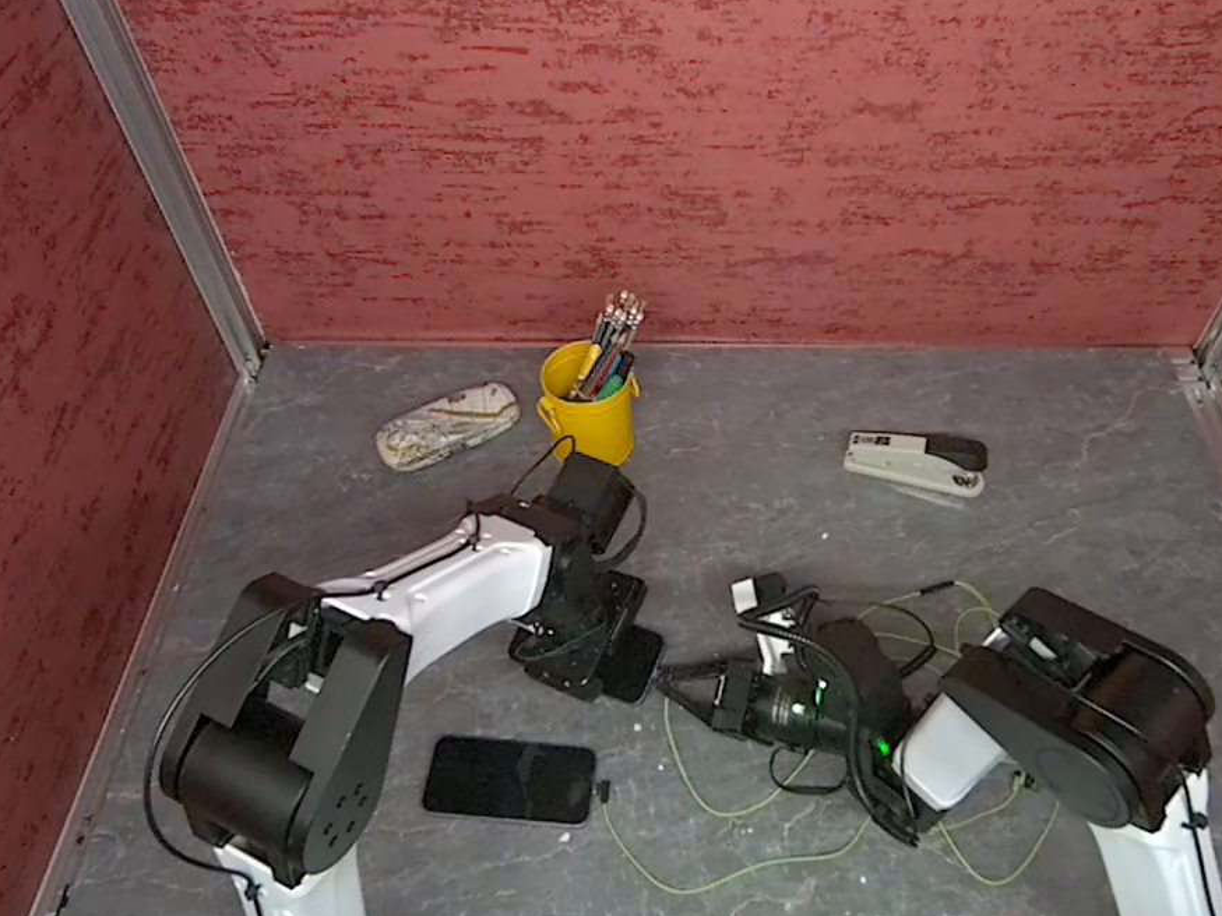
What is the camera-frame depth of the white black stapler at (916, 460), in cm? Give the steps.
Edge pixels: (846, 449), (985, 470)
Actual size ≈ 14.8 cm
Size in pixels = √((985 − 846)² + (470 − 449)²) = 141 px
Focal length ≈ 1010 px
Distance = focal length × actual size ÷ size in pixels = 1010 × 14.8 ÷ 141 = 106.0 cm
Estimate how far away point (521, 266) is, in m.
1.175
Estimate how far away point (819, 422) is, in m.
1.174
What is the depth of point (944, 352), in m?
1.246
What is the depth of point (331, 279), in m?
1.199
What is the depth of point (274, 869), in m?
0.506
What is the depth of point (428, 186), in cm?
108.7
